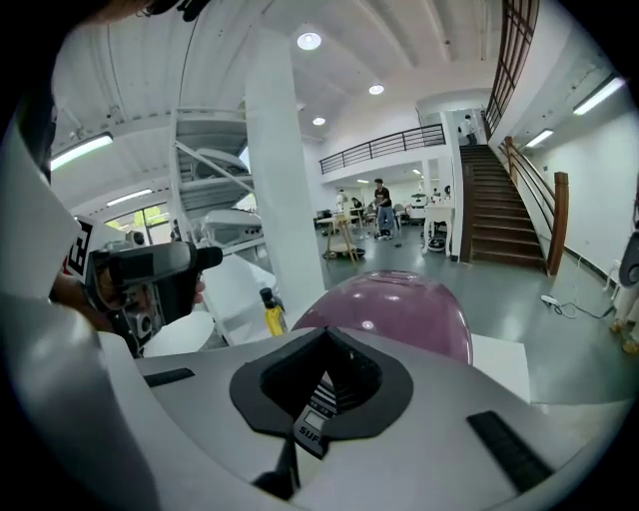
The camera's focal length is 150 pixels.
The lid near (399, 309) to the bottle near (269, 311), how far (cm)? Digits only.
33.9

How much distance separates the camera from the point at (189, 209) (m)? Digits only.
1.159

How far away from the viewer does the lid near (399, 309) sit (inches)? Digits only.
7.7

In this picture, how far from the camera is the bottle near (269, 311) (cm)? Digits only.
39.0

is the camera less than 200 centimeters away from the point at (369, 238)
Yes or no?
no

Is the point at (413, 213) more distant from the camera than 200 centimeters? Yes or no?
yes

